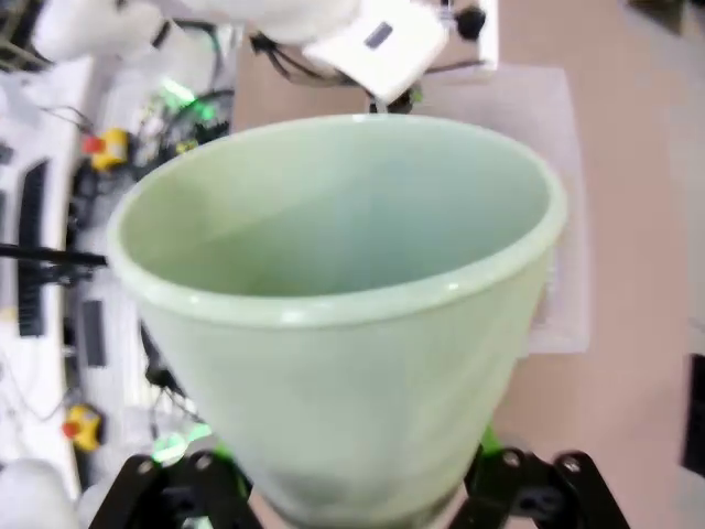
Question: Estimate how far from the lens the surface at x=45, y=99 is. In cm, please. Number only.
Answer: 78.1

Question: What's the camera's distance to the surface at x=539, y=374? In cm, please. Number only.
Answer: 40.4

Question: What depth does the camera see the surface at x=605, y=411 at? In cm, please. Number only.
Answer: 37.9

